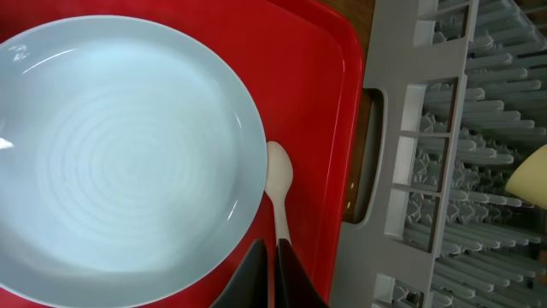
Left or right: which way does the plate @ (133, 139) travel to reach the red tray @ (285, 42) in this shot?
right

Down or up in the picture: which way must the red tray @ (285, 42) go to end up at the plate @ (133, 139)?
down

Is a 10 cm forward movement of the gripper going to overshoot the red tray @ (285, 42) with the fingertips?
No.

